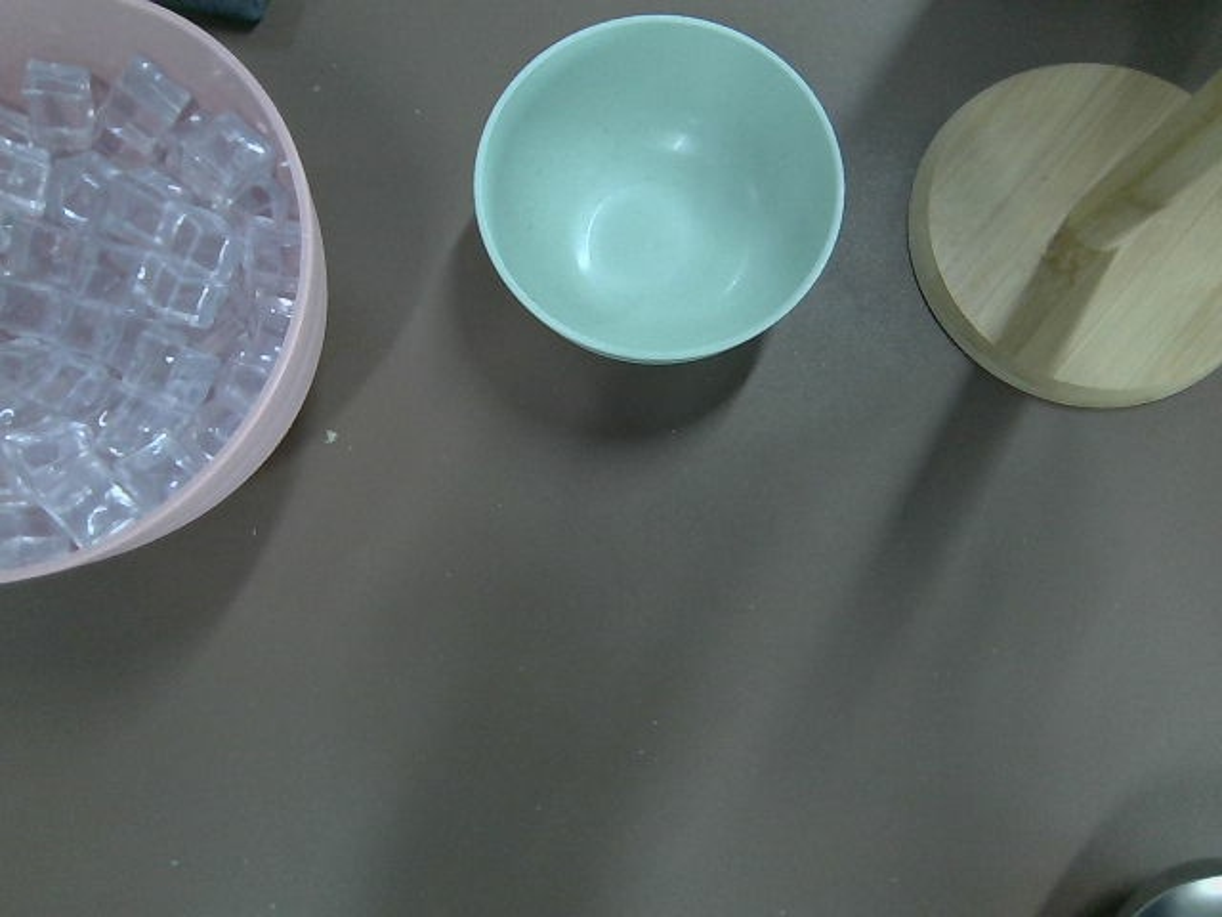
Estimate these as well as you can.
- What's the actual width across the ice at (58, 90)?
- 23 mm
